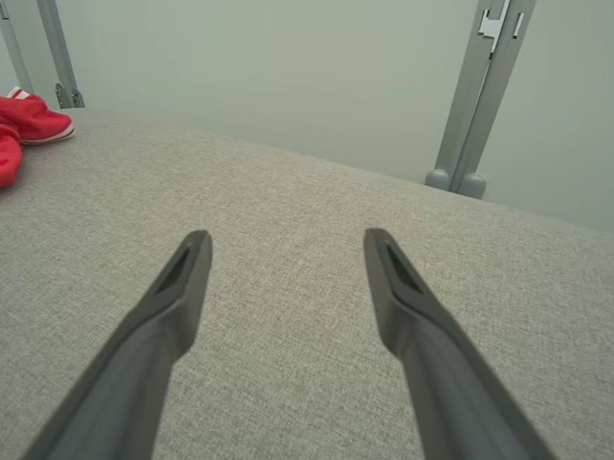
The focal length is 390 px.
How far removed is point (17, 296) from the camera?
0.795ft

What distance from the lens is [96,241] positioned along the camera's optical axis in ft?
0.939

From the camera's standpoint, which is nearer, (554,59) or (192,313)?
(192,313)

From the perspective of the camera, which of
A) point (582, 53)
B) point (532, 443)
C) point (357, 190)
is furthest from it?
point (582, 53)

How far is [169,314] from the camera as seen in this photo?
0.261 feet

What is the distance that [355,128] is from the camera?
71.2cm

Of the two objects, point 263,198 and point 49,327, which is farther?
point 263,198

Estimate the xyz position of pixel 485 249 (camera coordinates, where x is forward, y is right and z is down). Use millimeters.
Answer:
(316, 139, 15)

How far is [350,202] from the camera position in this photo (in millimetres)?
355

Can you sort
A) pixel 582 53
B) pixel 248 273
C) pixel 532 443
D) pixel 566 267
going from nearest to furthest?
pixel 532 443 → pixel 248 273 → pixel 566 267 → pixel 582 53

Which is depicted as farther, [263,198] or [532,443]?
[263,198]

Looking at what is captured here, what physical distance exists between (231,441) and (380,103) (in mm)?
605

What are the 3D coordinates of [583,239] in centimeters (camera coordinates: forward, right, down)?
(35.6, 24.2, 0.8)

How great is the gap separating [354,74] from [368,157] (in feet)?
0.503

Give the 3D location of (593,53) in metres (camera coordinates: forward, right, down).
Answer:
(0.534, 0.388, -0.239)

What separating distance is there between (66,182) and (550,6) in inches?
25.20

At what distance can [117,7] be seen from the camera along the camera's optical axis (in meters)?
0.782

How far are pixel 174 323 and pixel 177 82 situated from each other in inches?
33.80

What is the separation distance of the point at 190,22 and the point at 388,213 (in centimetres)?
63.5

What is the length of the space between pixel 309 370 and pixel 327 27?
1.955ft

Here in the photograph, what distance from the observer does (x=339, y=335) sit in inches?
9.18

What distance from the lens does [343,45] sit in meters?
0.643

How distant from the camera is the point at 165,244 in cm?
28.7
